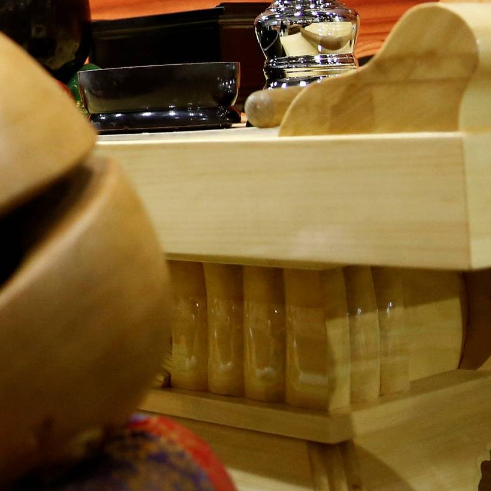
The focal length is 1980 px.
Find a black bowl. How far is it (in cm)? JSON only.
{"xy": [160, 97], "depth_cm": 131.2}
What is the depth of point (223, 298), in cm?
125.5
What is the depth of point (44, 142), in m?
0.90
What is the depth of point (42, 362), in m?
0.89
